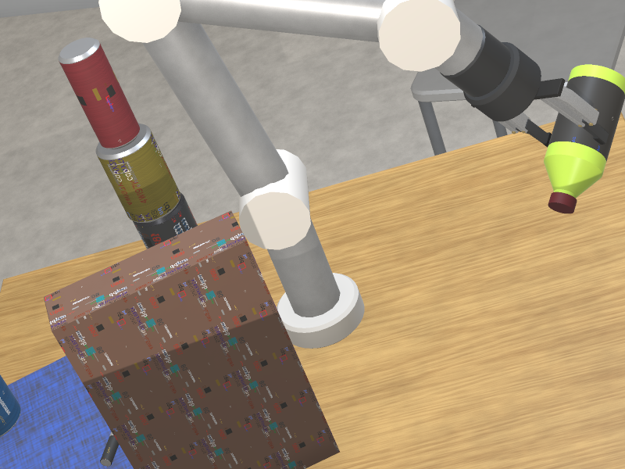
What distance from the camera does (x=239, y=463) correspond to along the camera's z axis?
133.9 cm

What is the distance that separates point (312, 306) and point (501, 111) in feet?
1.146

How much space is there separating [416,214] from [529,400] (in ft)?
1.291

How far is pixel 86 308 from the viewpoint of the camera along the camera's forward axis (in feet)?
3.903

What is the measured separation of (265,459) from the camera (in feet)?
4.423

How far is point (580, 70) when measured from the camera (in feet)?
4.665

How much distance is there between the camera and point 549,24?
2752 mm

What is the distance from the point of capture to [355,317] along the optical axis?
4.988ft

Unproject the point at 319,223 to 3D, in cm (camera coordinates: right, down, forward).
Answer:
(1.0, -1.5, 172.2)

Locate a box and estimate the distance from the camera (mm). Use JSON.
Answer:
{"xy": [192, 357], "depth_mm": 1247}

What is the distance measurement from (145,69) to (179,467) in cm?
306.5

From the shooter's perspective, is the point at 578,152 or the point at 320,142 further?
the point at 320,142

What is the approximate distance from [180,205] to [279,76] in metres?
2.357

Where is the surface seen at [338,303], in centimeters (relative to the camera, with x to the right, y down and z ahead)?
(3.2, 8.5, 152.1)

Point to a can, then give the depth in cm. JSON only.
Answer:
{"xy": [141, 177], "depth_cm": 154.2}

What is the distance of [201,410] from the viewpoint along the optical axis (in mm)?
1286

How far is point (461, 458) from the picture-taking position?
4.323 feet

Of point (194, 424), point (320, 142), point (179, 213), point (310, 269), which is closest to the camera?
point (194, 424)

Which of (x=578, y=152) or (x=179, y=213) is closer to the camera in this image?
(x=578, y=152)
